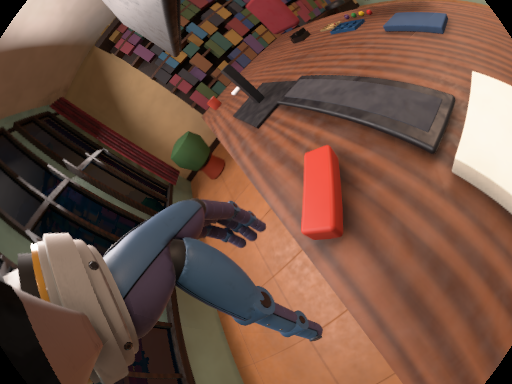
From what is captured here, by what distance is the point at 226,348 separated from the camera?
41.32 inches

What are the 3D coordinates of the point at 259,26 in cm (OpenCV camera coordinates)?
(5.5, -261.4, 199.0)

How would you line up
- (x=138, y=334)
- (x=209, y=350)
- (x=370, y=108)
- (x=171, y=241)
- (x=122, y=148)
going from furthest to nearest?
(x=122, y=148) → (x=209, y=350) → (x=370, y=108) → (x=171, y=241) → (x=138, y=334)

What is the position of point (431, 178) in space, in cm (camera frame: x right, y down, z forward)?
(27.5, -2.1, 18.6)

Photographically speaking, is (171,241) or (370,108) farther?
(370,108)

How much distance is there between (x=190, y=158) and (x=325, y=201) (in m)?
2.175

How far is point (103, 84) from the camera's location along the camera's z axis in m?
1.856

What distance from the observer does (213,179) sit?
8.747 feet

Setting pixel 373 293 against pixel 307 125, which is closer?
pixel 373 293

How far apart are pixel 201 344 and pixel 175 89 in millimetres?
2984

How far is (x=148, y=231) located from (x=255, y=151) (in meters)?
0.543

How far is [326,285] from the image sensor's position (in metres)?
0.896

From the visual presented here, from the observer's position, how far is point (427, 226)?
169mm

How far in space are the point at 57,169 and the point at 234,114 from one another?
188.9 centimetres

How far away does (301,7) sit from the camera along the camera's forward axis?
6.259 feet

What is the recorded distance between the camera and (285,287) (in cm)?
107.4

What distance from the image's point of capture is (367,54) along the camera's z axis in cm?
40.2

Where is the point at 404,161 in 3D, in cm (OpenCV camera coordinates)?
(25.5, -5.2, 23.2)

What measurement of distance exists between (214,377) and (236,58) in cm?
360.8

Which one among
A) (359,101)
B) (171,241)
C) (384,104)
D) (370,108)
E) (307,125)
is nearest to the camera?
(171,241)

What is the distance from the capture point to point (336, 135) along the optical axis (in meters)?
0.372

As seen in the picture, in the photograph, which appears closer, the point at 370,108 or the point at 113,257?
the point at 113,257

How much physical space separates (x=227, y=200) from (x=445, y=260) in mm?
2049
